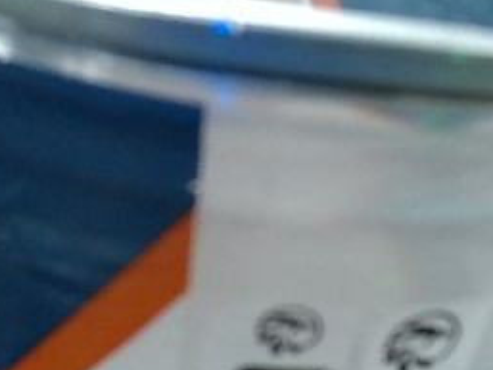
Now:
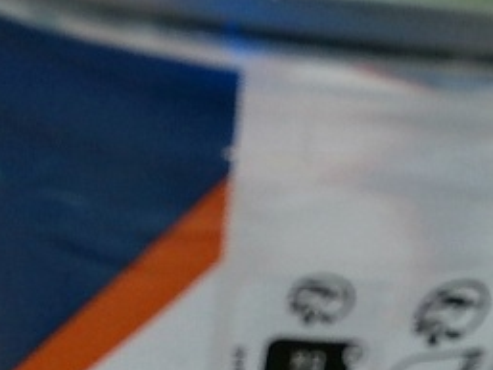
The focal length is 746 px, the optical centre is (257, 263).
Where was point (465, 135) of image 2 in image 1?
moved
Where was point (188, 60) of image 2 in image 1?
moved
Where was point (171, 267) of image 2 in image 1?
moved
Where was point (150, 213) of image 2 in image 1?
moved
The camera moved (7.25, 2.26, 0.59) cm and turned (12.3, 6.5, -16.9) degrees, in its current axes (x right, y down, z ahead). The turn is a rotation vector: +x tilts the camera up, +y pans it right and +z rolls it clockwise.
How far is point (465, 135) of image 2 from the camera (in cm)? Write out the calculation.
Same point in image 1: it moved, so can't triangulate
Estimated depth ≈ 6.2 cm
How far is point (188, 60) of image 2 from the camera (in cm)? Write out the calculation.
Same point in image 1: it moved, so can't triangulate
Estimated depth ≈ 5.8 cm
